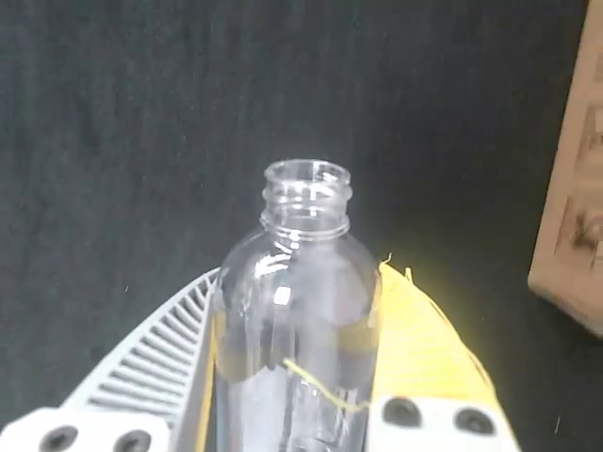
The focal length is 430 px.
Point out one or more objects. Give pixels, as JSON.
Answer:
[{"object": "clear uncapped plastic bottle", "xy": [306, 201]}]

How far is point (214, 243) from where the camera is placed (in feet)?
0.60

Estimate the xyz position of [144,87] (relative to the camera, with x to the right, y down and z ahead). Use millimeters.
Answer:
(-60, -55, 177)

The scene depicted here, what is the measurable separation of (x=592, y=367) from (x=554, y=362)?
0.02 meters

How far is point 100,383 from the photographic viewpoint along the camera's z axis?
0.276ft

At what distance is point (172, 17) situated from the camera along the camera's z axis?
0.17 meters

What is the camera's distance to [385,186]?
0.18m

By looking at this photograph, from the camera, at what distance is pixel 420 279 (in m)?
0.18

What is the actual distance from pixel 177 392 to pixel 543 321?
0.533 feet

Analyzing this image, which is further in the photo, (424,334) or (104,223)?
(104,223)

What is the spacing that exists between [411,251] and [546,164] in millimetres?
64

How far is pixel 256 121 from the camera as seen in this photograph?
0.579 feet

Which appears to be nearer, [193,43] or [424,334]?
[424,334]

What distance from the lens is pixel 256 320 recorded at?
0.337 feet

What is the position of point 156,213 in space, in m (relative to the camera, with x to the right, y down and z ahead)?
(-0.057, -0.003, 0.184)

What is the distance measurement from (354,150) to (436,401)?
0.381ft

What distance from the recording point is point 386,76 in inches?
6.78

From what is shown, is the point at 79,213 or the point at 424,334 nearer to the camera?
the point at 424,334
